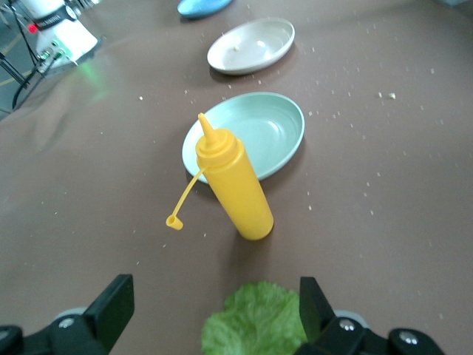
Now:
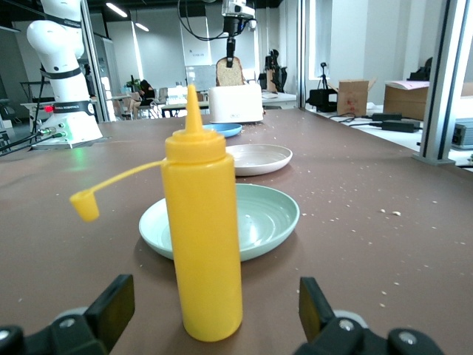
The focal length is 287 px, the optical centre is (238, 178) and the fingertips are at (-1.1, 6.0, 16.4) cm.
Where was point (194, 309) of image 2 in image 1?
[243, 228]
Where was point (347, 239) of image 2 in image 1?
[346, 136]
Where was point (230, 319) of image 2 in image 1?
[266, 227]
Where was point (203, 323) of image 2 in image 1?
[250, 232]
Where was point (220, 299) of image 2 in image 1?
[257, 220]
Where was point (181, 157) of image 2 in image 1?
[211, 164]
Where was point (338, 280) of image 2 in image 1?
[336, 179]
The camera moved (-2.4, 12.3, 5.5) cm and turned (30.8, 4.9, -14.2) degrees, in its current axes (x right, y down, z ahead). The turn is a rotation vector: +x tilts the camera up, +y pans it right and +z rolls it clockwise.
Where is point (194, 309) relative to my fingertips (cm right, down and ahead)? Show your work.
Same point in image 1: (243, 228)
Lens distortion: small
Without the rotation = (243, 228) rotated by (-30.8, -4.9, 14.2) degrees = (176, 419)
Shift in y = 419 − 309 = 110 px
Pixels from centre = 419 − 178 = 241 px
Depth = (focal length × move down − pixels from centre × move ahead) ÷ shift = (287 × 12.3 − 241 × 5.5) ÷ 110 = (3530.1 − 1325.5) ÷ 110 = 2204.6 ÷ 110 = 20.0 cm
Right of the camera = (x − centre x) × depth ÷ focal length = (194 − 238) × 20.0 ÷ 287 = -3.1 cm
Down from the camera = (y − centre y) × depth ÷ focal length = (309 − 178) × 20.0 ÷ 287 = 9.1 cm
Offset = (right, down, depth) − fingertips = (-3.1, 9.1, 20.0) − (-1.1, 6.0, 16.4) = (-2.0, 3.1, 3.6) cm
Between the fingers? no
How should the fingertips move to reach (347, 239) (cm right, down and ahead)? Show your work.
Same point in image 1: (346, 136)
Lens distortion: small
Without the rotation = (346, 136) rotated by (-30.8, -4.9, 14.2) degrees = (314, 322)
Shift in y = 322 − 239 = 83 px
Pixels from centre = 322 − 178 = 144 px
Depth = (focal length × move down − pixels from centre × move ahead) ÷ shift = (287 × 12.3 − 144 × 5.5) ÷ 83 = (3530.1 − 792) ÷ 83 = 2738.1 ÷ 83 = 33.0 cm
Right of the camera = (x − centre x) × depth ÷ focal length = (347 − 238) × 33.0 ÷ 287 = 12.5 cm
Down from the camera = (y − centre y) × depth ÷ focal length = (239 − 178) × 33.0 ÷ 287 = 7.0 cm
Offset = (right, down, depth) − fingertips = (12.5, 7.0, 33.0) − (-1.1, 6.0, 16.4) = (13.6, 1.0, 16.6) cm
Between the fingers? no
